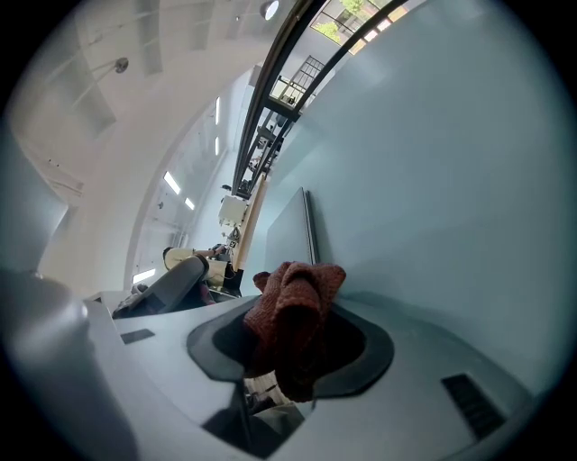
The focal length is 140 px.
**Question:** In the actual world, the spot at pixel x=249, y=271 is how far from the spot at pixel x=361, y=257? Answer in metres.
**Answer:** roughly 0.401 m

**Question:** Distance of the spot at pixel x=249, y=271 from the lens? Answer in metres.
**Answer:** Looks like 0.434 m.

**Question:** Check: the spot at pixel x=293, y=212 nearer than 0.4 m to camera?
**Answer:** yes

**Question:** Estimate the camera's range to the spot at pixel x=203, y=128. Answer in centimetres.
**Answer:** The depth is 360.6 cm.

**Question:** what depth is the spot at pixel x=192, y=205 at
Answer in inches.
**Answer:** 195.9 in.

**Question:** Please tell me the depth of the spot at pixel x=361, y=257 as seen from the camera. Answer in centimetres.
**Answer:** 10.6 cm or so.

